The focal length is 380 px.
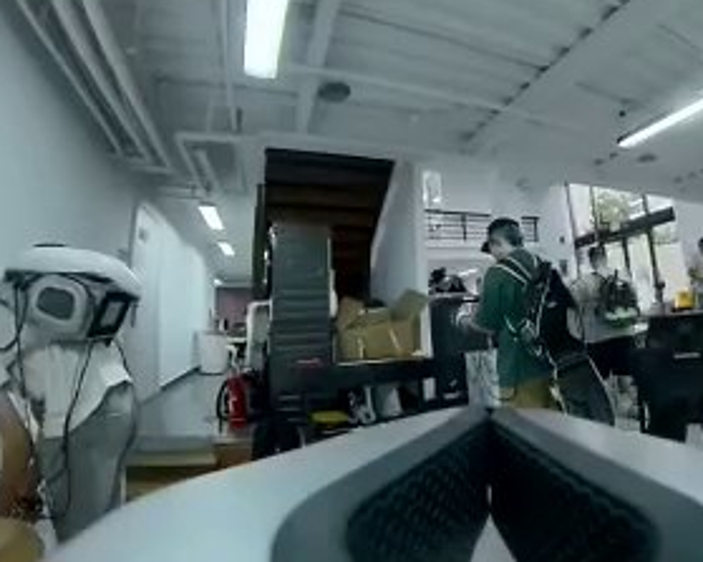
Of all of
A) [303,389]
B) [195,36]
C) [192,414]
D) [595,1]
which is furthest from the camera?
[192,414]

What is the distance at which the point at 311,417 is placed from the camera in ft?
9.263

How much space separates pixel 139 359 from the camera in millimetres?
4171

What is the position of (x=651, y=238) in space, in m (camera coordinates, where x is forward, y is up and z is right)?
(3.709, 0.447, 3.658)

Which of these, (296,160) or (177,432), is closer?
(177,432)

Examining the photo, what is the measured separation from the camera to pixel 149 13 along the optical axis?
1968mm

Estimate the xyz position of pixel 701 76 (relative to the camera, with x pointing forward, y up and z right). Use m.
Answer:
(1.896, 1.628, 2.715)

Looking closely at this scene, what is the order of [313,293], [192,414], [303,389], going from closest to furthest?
1. [303,389]
2. [313,293]
3. [192,414]

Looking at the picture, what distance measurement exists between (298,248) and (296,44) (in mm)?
1654

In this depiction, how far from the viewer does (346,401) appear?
3.350 meters

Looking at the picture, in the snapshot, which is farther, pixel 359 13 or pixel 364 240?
pixel 364 240

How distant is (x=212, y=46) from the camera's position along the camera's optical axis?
2.292 m

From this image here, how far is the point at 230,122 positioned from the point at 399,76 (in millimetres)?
1537

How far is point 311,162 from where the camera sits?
12.324 ft

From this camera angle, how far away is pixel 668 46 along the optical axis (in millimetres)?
1700

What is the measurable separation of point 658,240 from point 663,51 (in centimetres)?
278.0

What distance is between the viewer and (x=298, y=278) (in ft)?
10.914

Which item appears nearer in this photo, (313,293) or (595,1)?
(595,1)

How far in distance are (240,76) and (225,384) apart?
2.452 m

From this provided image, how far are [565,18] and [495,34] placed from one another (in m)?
0.468

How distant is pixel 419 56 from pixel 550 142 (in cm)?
188.5

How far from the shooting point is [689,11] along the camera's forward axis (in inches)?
53.24

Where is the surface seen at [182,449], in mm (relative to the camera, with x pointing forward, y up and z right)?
(2803, -1227, -1270)
